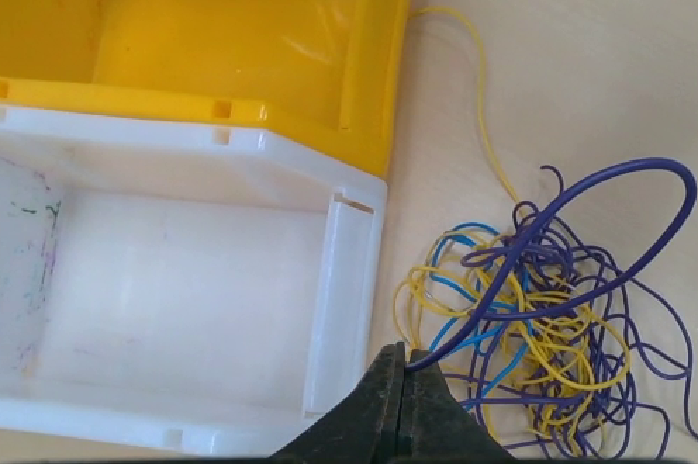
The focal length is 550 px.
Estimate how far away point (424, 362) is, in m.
0.129
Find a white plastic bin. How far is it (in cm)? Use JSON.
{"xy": [178, 272], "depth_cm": 27.7}
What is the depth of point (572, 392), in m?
0.261
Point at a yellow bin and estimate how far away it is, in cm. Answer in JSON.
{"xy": [280, 42], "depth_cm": 29.2}
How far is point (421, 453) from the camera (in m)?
0.078
